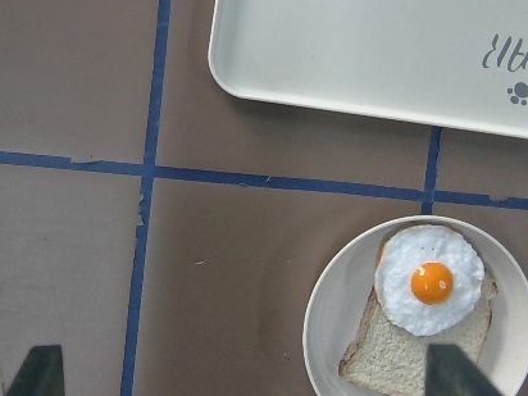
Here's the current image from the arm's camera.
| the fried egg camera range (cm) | 47.9 |
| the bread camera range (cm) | 49.7 |
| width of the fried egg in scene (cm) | 8.9 |
